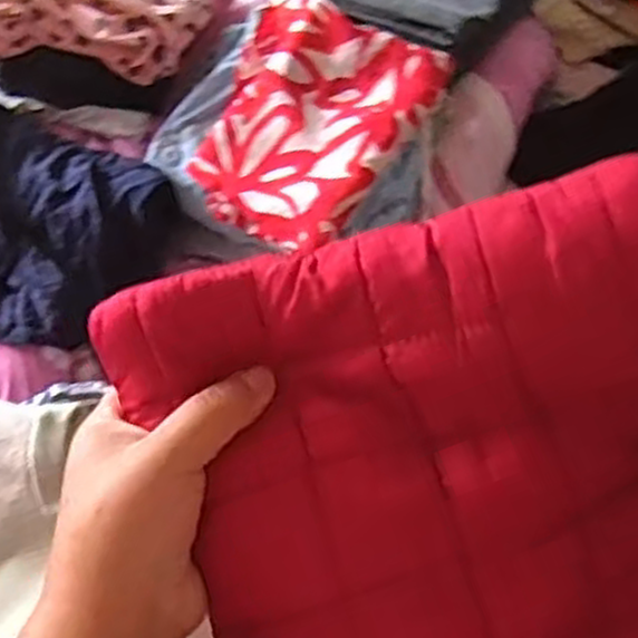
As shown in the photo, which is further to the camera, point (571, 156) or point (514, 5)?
point (571, 156)

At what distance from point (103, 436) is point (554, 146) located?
833 millimetres

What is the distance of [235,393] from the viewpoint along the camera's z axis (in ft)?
1.109

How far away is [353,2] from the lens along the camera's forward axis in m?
0.834

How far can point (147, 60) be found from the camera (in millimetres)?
799

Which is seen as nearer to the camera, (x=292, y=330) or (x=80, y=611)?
(x=80, y=611)

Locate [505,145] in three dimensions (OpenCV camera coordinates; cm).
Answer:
(18.0, -16.7, 83.3)

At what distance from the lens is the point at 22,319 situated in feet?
2.334

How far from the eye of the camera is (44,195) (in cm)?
74.7

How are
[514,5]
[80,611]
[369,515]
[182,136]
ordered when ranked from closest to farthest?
[80,611], [369,515], [182,136], [514,5]

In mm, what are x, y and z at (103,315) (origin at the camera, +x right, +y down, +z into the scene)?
(-85, -2, 345)

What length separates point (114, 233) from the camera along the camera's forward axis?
2.415ft

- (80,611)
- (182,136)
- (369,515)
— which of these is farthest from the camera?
(182,136)

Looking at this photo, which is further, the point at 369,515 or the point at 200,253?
the point at 200,253

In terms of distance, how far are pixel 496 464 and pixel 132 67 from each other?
60.7cm

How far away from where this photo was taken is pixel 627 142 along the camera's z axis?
97.6 cm

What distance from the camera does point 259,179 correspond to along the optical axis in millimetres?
739

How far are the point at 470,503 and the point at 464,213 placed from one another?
106 millimetres

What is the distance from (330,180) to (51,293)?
0.816ft

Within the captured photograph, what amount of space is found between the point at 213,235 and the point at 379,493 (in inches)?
20.19

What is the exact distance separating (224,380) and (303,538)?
0.217 ft

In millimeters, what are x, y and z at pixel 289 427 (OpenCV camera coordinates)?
(-11, 41, 337)

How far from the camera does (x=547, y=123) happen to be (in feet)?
3.419
